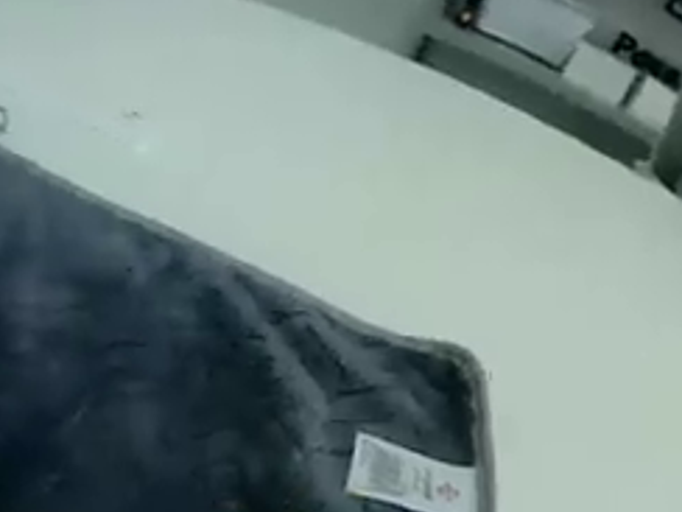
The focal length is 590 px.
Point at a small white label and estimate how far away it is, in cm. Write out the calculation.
Position in the image: (389, 474)
Opposite edges: (352, 462), (476, 499)
Size in pixels = sqrt((476 - 352)**2 + (499 - 462)**2) = 129 px
True size ~ 5.2 cm
Distance from the camera = focal length * true size / size in pixels = 590 * 5.2 / 129 = 23.8 cm
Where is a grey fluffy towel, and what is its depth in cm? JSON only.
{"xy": [149, 418], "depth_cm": 19.3}
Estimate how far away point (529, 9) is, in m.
1.922
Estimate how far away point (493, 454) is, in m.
0.265
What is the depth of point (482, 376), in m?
0.295
